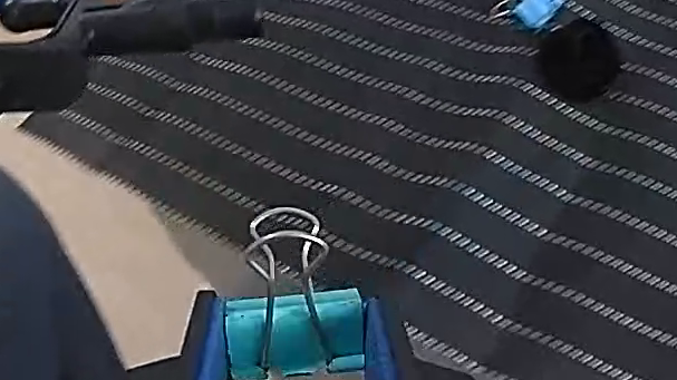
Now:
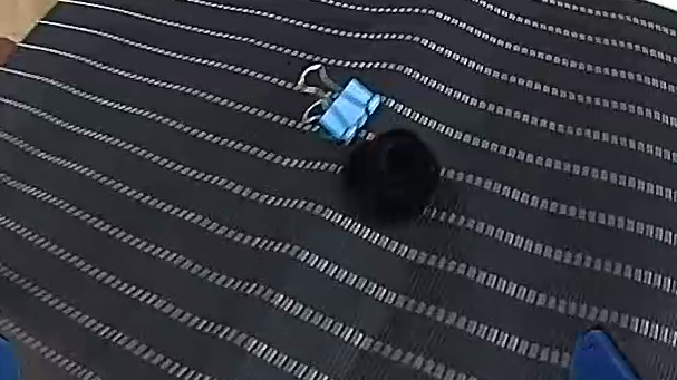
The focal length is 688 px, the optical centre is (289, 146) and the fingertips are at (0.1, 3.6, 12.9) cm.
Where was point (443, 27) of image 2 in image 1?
out of view
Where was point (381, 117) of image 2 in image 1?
[566, 13]
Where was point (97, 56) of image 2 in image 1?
out of view
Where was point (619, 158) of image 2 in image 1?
out of view
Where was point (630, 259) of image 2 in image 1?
out of view
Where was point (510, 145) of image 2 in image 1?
[673, 47]
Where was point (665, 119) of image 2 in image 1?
out of view
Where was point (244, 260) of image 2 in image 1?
[453, 124]
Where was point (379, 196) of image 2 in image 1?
[570, 77]
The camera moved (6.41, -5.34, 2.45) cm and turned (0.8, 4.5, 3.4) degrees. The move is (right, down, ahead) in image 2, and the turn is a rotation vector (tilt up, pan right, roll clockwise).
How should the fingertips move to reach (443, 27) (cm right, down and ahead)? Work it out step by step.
Same point in image 1: out of view, so can't triangulate
Depth by eye: about 32.2 cm
Right of the camera: about 7.4 cm
Down from the camera: about -5.7 cm
Offset = (right, down, depth) - fingertips = (7.4, -5.7, 32.2) - (0.1, 3.6, 12.9) = (7.3, -9.3, 19.3) cm
Between the fingers? no
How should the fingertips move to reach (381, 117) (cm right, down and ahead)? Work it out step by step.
Same point in image 1: (566, 13)
Lens distortion: too large to triangulate
Depth by eye: about 29.4 cm
Right of the camera = (x - centre x) * depth / focal length = (381 - 289) * 29.4 / 688 = 3.9 cm
Down from the camera = (y - centre y) * depth / focal length = (117 - 146) * 29.4 / 688 = -1.2 cm
Offset = (right, down, depth) - fingertips = (3.9, -1.2, 29.4) - (0.1, 3.6, 12.9) = (3.8, -4.8, 16.5) cm
Between the fingers? no
